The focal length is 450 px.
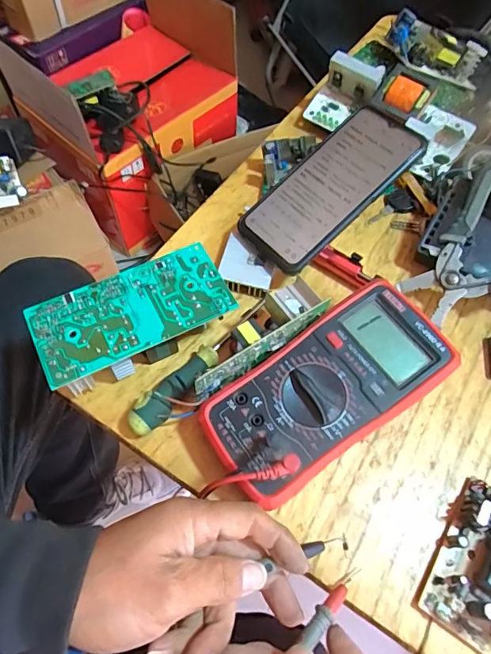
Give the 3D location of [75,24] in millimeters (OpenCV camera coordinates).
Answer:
(-365, -650, 960)

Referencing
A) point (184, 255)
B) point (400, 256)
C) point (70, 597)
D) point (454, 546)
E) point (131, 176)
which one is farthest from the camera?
point (131, 176)

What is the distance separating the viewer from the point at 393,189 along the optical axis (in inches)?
18.09

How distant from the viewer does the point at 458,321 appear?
39.5cm

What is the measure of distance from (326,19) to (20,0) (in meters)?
0.657

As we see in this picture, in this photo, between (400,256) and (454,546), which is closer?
(454,546)

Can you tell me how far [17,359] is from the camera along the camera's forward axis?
41.7 cm

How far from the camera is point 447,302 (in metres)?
0.378

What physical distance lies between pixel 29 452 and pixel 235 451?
26.1cm

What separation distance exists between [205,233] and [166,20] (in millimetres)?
831

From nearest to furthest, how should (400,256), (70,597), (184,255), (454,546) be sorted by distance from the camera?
(70,597)
(454,546)
(184,255)
(400,256)

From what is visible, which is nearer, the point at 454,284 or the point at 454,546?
the point at 454,546

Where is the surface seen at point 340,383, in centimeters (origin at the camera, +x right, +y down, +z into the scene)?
(6.7, 4.0, 31.9)

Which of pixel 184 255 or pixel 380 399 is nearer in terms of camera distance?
pixel 380 399

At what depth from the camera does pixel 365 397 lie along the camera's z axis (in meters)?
0.313

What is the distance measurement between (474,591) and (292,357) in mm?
193

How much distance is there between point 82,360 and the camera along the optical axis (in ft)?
1.060

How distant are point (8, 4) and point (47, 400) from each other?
893 millimetres

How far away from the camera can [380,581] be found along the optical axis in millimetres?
301

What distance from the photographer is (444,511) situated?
323mm

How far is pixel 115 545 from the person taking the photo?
0.797 feet

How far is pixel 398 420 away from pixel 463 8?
0.710 meters

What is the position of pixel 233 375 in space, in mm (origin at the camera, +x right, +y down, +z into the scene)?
(-9, 36, 331)
